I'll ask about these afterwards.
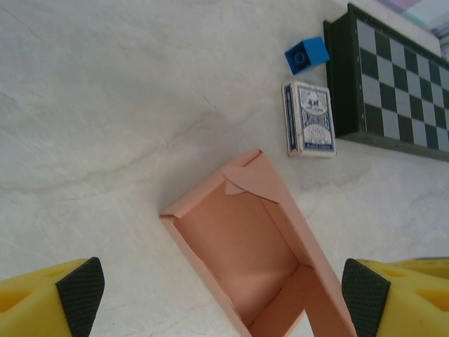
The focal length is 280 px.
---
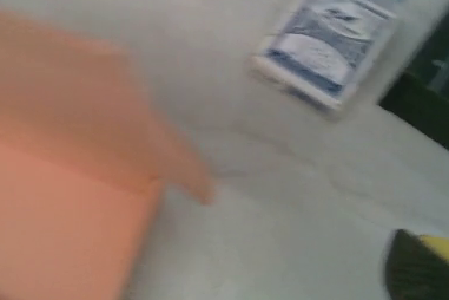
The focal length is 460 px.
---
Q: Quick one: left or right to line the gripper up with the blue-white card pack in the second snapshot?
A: Right.
